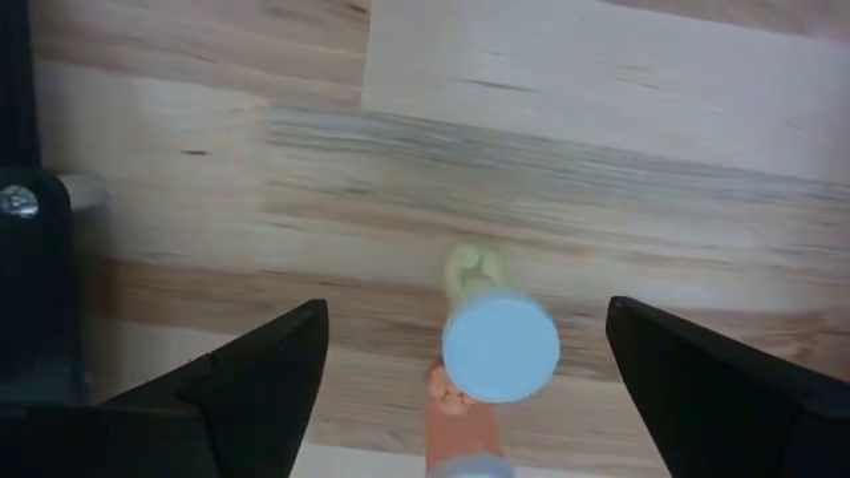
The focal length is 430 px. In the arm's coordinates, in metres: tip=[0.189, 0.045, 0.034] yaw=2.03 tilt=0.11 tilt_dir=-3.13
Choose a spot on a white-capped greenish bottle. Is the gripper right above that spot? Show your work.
White-capped greenish bottle: pixel (498, 347)
Where the gripper would land: (468, 318)
Error right in the picture ~ 0.006 m
Error up in the picture ~ -0.002 m
Picture right, in the arm's axes = (cos(yaw), sin(yaw)) = (cos(2.03), sin(2.03)) = (-0.443, 0.896)
Picture up, in the arm's axes = (-sin(yaw), cos(yaw)) = (-0.896, -0.443)
Move = error right * picture right + error up * picture up = 0.006 * (-0.443, 0.896) + (-0.002) * (-0.896, -0.443) = (-0.001, 0.006) m
Goal = tip + move = (0.189, 0.045) + (-0.001, 0.006) = (0.188, 0.051) m
Distance to move = sqrt((-0.001)**2 + 0.006**2) = 0.006 m
Lined up (within 0.02 m)? 0.006 < 0.02, so yes
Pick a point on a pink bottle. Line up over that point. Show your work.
Pink bottle: pixel (452, 424)
Where the gripper would land: (468, 318)
Error right in the picture ~ -0.002 m
Error up in the picture ~ -0.045 m
Picture right, in the arm's axes = (cos(yaw), sin(yaw)) = (cos(2.03), sin(2.03)) = (-0.443, 0.896)
Picture up, in the arm's axes = (-sin(yaw), cos(yaw)) = (-0.896, -0.443)
Move = error right * picture right + error up * picture up = -0.002 * (-0.443, 0.896) + (-0.045) * (-0.896, -0.443) = (0.041, 0.018) m
Goal = tip + move = (0.189, 0.045) + (0.041, 0.018) = (0.230, 0.063) m
Distance to move = sqrt(0.041**2 + 0.018**2) = 0.045 m
Lined up before moving (within 0.02 m)? 0.045 >= 0.02, so no
